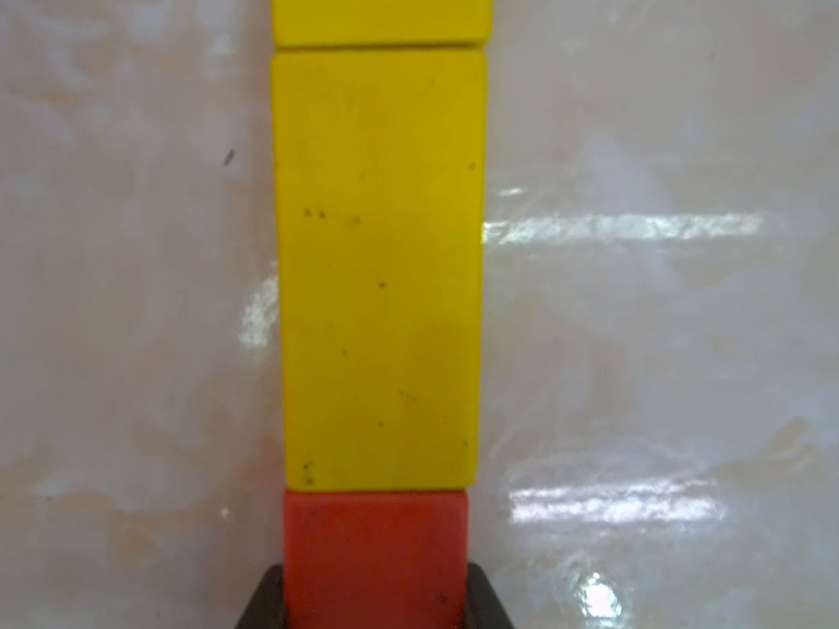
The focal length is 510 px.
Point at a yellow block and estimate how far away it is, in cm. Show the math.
Position in the image: (375, 115)
Edge pixels: (378, 51), (383, 489)
Size in the image = √((383 - 378)² + (489 - 51)²) = 438 px
True size ≈ 5.9 cm
Depth = focal length · true size / size in the image = 510 · 5.9 / 438 = 6.9 cm
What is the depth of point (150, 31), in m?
0.081
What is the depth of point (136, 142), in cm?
8.4
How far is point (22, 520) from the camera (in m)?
0.095
